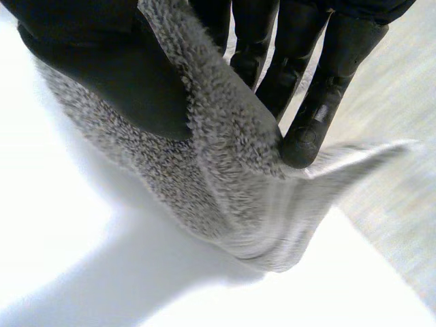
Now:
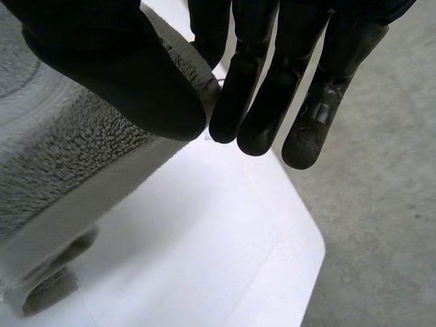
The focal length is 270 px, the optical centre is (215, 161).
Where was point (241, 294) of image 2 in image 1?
out of view
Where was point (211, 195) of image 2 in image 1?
[304, 317]
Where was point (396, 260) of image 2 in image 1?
out of view
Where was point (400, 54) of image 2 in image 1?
out of view
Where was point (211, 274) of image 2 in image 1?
out of view
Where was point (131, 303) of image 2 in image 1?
out of view
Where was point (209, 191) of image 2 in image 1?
[299, 310]
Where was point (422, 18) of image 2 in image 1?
out of view
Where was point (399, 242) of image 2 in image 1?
out of view
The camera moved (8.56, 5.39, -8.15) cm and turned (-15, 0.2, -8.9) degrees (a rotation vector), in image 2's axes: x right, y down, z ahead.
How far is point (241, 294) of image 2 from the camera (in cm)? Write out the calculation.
In image 1: out of view, so can't triangulate
Depth ≈ 38.8 cm
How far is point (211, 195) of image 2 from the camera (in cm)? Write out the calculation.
In image 1: (304, 317)
Lens distortion: small
Corrected for the turn = (304, 317) rotated by (15, -0.2, 8.9) degrees = (276, 244)
Parallax in x = 276 − 211 = 65 px
Pixels from centre = 276 − 215 = 61 px
Depth = (focal length × move right − pixels from centre × move ahead) ÷ parallax = (270 × 8.56 − 61 × (-8.15)) ÷ 65 = (2311.2 − (-497.15)) ÷ 65 = 2808.35 ÷ 65 = 43.2 cm
